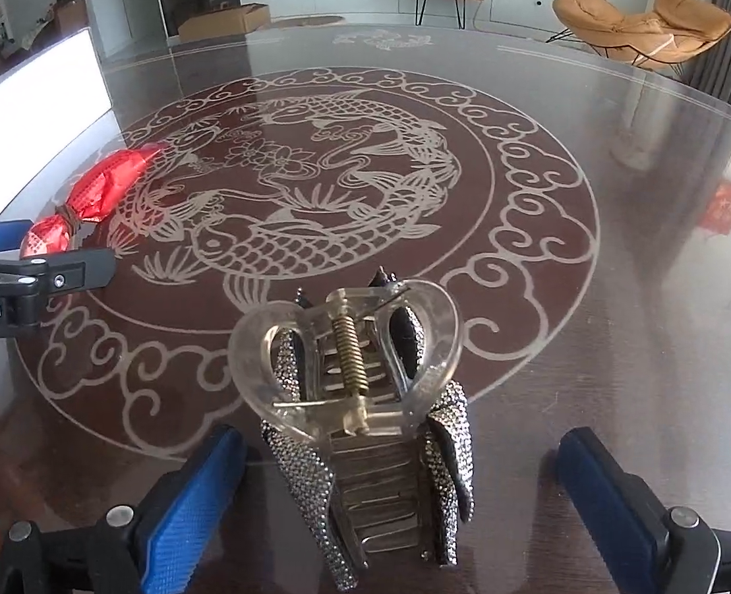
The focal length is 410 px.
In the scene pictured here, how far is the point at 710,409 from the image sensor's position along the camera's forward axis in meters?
0.11

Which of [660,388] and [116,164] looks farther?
[116,164]

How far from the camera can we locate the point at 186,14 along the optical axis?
8.292 feet

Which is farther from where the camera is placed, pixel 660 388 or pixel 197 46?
pixel 197 46

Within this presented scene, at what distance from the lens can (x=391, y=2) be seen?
2149 mm

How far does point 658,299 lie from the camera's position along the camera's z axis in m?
0.14

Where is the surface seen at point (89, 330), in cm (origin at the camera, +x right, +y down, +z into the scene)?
(-12.5, 1.3, 15.1)

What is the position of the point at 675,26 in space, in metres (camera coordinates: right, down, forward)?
(1.472, -1.386, 1.208)

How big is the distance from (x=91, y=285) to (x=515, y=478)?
7.22 inches

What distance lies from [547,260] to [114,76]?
0.63 meters

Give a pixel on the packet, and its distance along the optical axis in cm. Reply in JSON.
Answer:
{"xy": [87, 201], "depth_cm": 18.6}

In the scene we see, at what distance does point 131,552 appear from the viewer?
57 millimetres

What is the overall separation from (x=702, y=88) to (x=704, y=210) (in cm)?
250.6

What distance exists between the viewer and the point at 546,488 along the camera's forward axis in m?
0.10

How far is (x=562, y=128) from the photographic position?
237 millimetres

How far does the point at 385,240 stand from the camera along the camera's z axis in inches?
6.70

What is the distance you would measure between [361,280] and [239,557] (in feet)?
0.35
